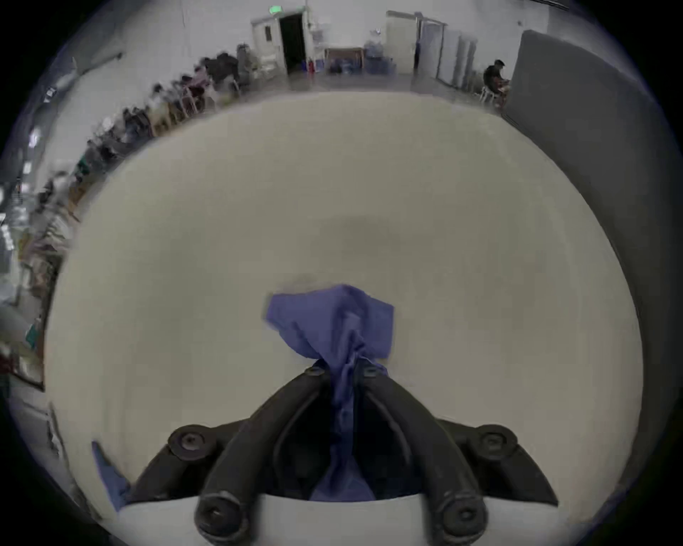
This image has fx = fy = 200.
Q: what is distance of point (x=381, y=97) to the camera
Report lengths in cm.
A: Estimated at 46.2 cm.
